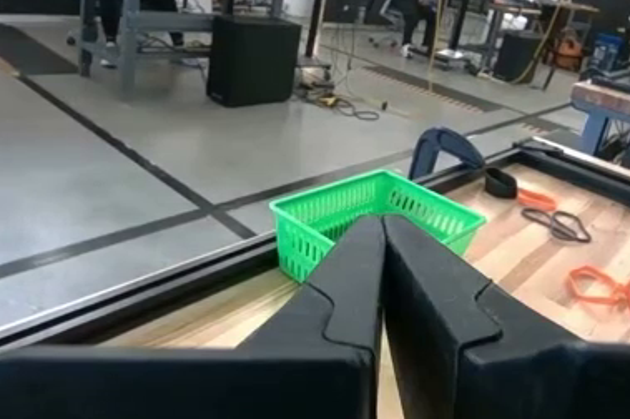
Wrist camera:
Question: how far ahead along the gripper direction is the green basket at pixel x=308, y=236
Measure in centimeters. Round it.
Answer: roughly 24 cm

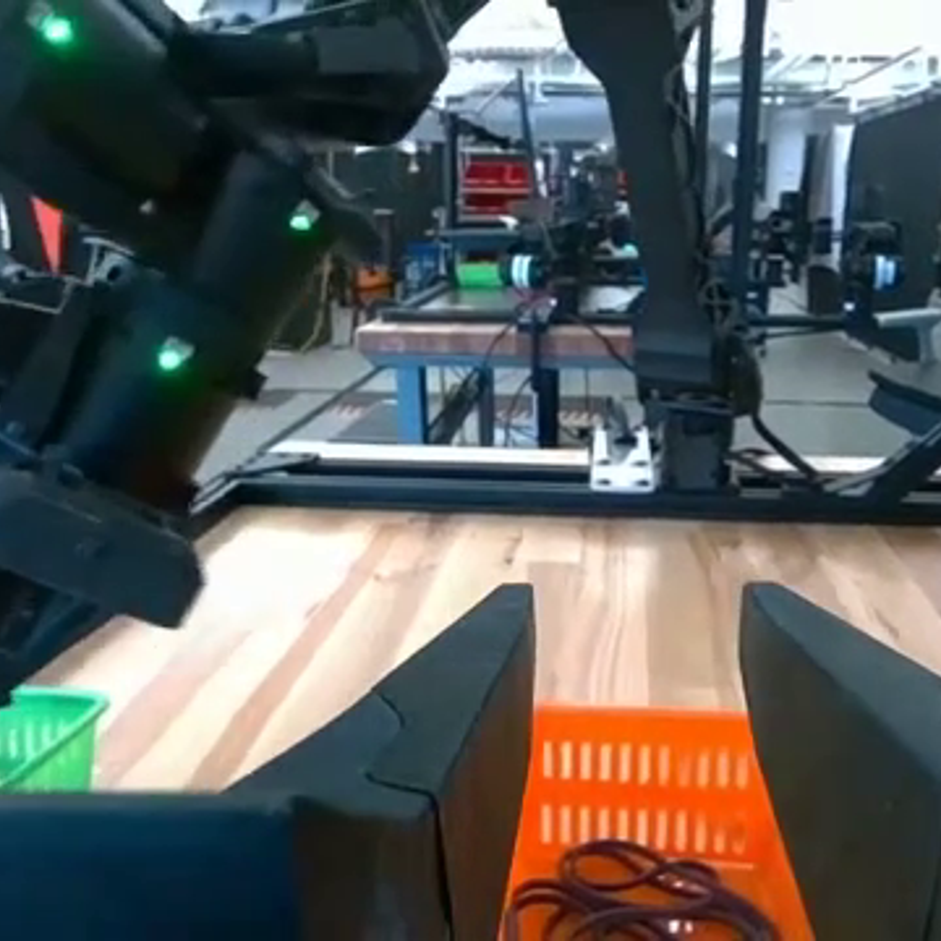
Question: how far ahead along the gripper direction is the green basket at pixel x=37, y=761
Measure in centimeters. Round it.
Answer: roughly 14 cm

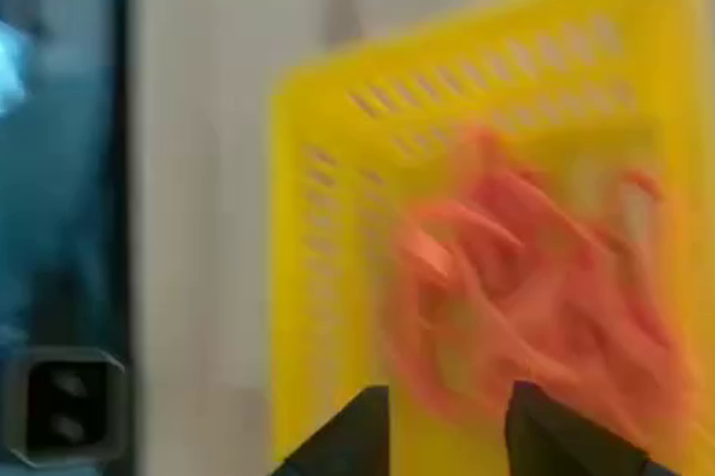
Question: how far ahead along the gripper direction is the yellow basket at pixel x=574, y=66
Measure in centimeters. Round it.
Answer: roughly 7 cm

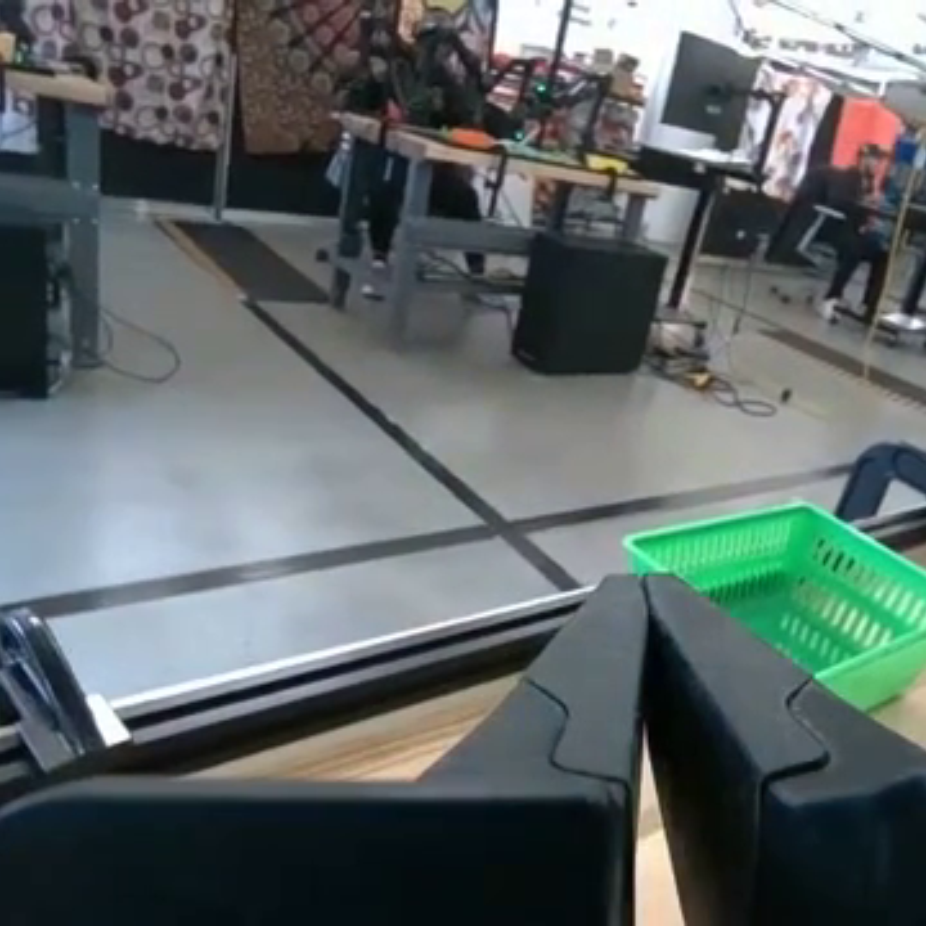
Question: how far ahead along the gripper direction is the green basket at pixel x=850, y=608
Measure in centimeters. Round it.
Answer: roughly 30 cm

